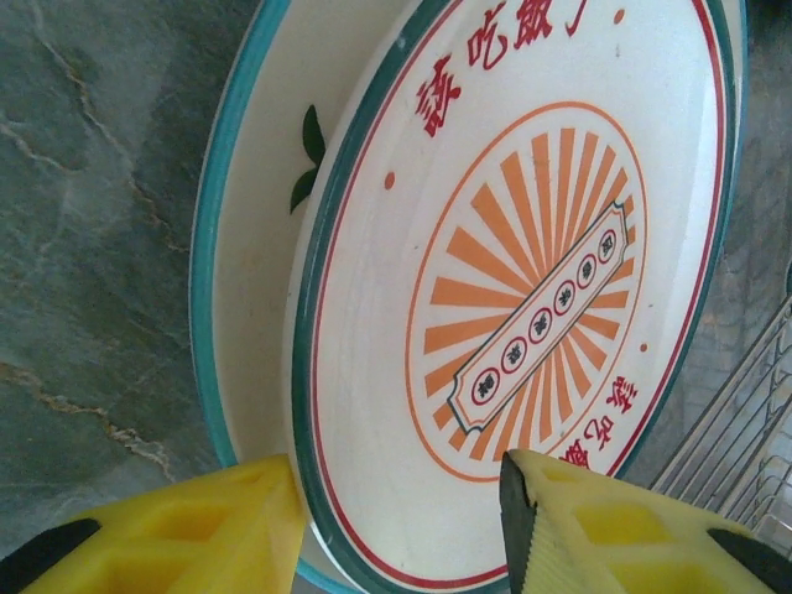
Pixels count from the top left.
lateral correction for the plate at column 512, row 232 = right
end effector to the plate at column 512, row 232 axial (metres) = 0.050
